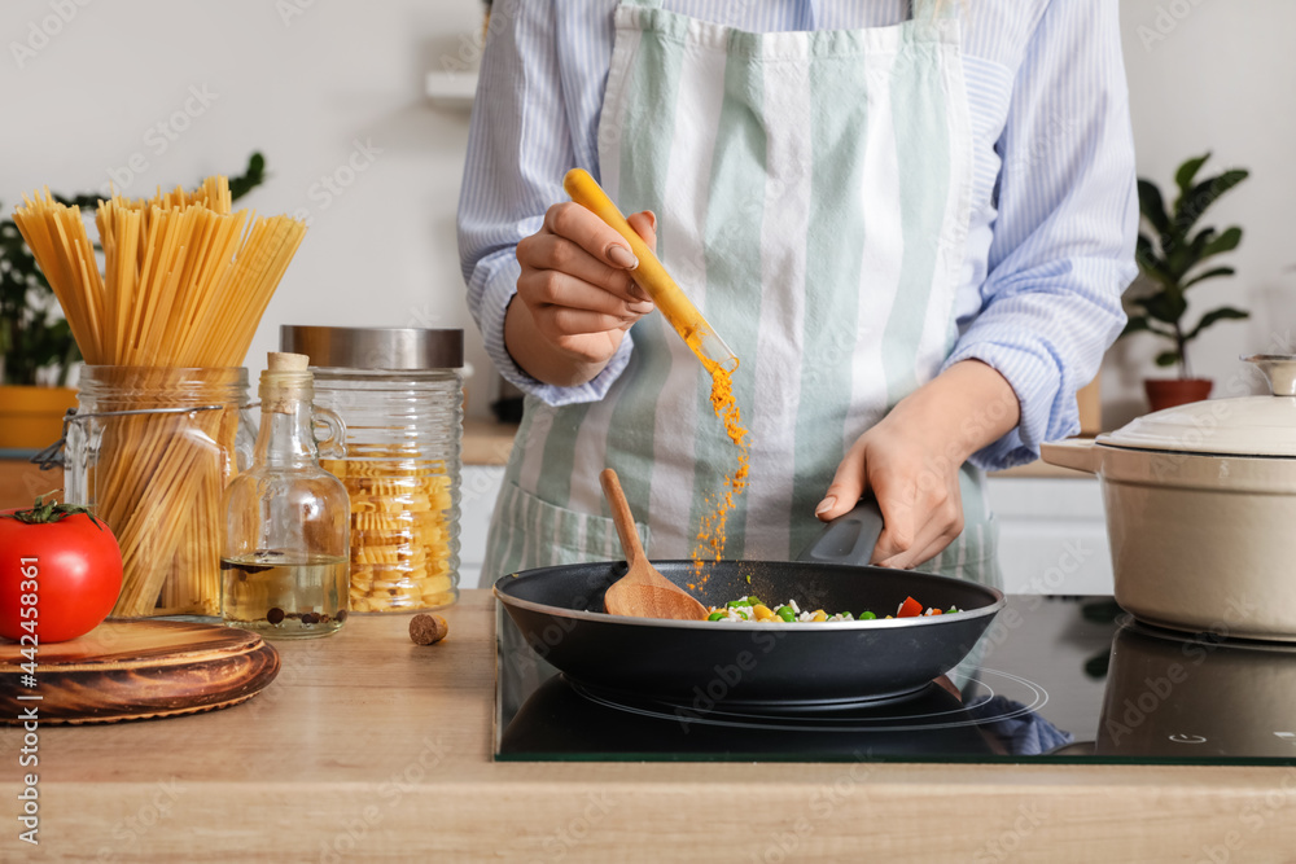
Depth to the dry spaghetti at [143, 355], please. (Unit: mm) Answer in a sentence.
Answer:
The camera is separated from the dry spaghetti at [143, 355] by 1060 millimetres.
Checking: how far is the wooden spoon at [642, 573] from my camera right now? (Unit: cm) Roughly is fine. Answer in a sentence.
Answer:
The z-distance from the camera to the wooden spoon at [642, 573] is 104 centimetres.
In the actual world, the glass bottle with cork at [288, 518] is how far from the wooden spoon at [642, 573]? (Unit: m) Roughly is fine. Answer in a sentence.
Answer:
The segment joining the glass bottle with cork at [288, 518] and the wooden spoon at [642, 573] has a length of 0.21 metres.
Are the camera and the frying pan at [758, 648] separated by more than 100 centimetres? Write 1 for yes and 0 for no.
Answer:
0
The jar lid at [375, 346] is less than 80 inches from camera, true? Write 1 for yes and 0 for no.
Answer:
1
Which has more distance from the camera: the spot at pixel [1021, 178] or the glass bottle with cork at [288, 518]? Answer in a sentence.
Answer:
Of the pair the glass bottle with cork at [288, 518] and the spot at pixel [1021, 178], the one farther out is the spot at pixel [1021, 178].
